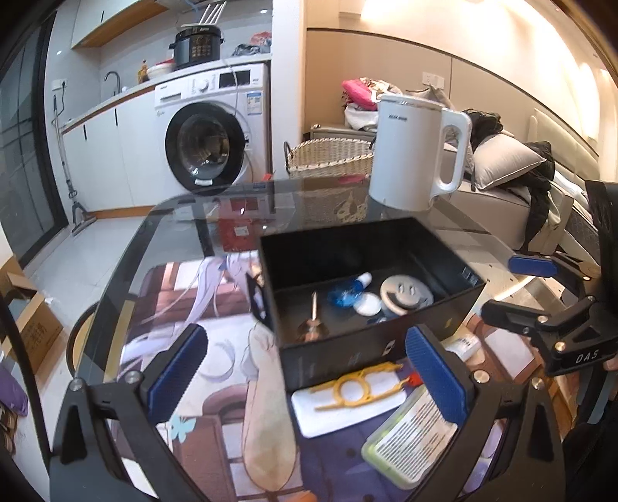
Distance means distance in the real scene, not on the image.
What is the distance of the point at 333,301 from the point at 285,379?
118 mm

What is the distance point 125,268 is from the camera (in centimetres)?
29.3

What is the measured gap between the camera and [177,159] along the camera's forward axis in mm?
1033

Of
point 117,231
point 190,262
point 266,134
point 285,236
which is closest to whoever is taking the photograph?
point 285,236

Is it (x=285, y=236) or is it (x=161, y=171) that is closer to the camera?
(x=285, y=236)

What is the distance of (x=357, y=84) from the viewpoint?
43.07 inches

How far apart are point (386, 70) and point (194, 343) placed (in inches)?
71.43

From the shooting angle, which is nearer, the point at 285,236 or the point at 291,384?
the point at 291,384

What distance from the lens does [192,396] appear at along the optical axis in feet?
0.525

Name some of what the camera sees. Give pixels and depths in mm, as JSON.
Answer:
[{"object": "white kettle", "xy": [415, 155], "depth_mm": 387}, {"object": "washing machine", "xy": [216, 135], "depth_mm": 1117}]

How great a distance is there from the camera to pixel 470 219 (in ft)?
1.439

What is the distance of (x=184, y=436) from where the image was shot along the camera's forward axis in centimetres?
12.9

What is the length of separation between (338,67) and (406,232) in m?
1.556

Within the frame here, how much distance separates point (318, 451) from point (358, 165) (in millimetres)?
913

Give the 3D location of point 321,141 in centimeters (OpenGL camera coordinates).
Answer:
(7.2, 59.0, -110.5)

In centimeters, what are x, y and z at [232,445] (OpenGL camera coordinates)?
(-5.7, -14.2, -13.1)

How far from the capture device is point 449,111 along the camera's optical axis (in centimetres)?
31.7

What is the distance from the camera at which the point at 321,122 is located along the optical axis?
139.1 cm
